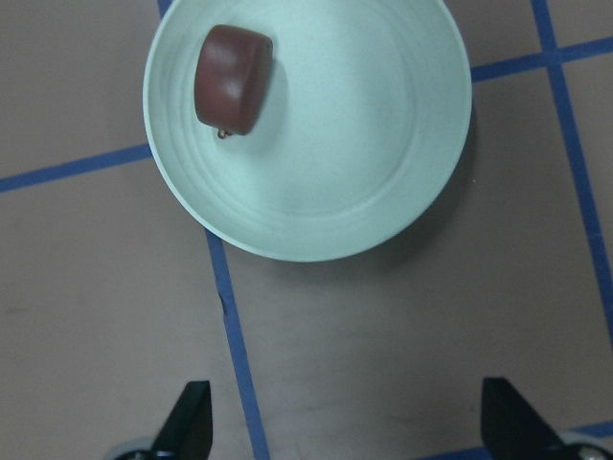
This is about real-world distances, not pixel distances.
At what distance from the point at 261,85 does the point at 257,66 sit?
18mm

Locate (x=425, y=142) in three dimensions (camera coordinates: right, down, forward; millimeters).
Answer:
(72, -55, 278)

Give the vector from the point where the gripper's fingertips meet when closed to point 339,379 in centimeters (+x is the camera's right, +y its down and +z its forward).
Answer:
(0.7, 4.0, 13.0)

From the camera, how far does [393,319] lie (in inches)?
11.37

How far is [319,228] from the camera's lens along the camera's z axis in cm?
28.3

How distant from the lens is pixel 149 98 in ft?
0.895

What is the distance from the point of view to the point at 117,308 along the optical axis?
0.298m

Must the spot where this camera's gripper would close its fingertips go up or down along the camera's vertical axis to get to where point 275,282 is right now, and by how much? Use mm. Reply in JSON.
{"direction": "up", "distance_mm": 23}

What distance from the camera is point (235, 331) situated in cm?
29.4

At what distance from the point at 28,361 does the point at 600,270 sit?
1.258ft

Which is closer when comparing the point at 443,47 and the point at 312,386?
the point at 443,47

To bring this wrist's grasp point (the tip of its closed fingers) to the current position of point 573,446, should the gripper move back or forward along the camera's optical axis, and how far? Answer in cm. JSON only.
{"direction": "back", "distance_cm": 5.4}

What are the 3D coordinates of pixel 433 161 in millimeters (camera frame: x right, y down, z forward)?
(75, -42, 272)

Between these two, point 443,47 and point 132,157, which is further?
point 132,157

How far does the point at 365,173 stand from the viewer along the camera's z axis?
0.935ft

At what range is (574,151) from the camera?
11.14 inches

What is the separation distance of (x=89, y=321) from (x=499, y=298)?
272mm

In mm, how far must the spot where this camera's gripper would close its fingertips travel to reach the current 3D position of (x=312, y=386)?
139

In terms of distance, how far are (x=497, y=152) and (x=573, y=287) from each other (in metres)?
0.098

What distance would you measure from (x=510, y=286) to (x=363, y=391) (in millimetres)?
117

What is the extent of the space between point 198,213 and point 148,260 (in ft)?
0.181

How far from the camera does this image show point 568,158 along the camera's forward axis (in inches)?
11.15

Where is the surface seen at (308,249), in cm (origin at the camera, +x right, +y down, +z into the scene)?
(-0.1, 1.3, 27.3)

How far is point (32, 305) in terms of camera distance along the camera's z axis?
0.989 ft
